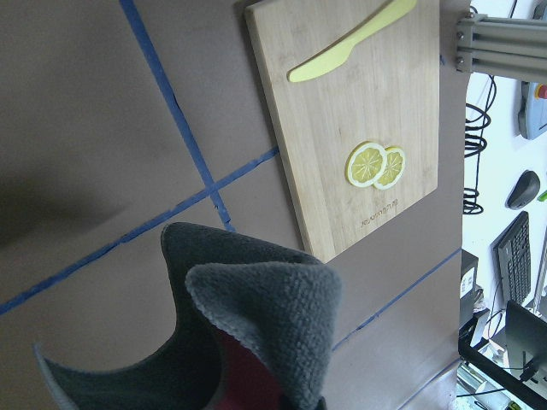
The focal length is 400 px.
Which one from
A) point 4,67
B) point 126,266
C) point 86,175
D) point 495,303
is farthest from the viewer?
point 495,303

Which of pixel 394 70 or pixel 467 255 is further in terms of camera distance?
pixel 467 255

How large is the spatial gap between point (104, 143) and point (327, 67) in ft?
0.738

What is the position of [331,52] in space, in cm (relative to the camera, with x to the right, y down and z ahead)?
(5.7, -15.4, 39.5)

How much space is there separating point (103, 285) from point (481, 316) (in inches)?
43.96

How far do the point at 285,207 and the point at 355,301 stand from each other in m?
0.253

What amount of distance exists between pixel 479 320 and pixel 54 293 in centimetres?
117.2

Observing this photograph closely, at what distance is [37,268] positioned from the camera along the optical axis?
13.55 inches

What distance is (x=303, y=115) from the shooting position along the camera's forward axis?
0.412m

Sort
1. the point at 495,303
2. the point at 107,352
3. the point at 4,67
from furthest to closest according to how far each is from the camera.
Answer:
1. the point at 495,303
2. the point at 107,352
3. the point at 4,67

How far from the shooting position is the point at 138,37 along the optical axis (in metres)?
0.313

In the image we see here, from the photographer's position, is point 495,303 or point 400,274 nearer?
point 400,274

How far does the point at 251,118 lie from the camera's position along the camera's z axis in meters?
0.399

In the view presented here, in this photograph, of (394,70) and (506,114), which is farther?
(506,114)

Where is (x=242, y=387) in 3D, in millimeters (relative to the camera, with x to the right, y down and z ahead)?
(-13, 74, 163)

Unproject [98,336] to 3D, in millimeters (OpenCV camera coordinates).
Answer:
(-179, 132, 405)

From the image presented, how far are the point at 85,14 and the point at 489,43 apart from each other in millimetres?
442

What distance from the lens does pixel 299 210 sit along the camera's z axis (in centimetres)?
47.1

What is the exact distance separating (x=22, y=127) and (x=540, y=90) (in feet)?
3.018

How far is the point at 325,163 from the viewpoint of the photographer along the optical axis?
456mm

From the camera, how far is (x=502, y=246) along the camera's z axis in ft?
3.530

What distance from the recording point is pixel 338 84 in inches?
16.52

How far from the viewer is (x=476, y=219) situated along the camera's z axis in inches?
37.93
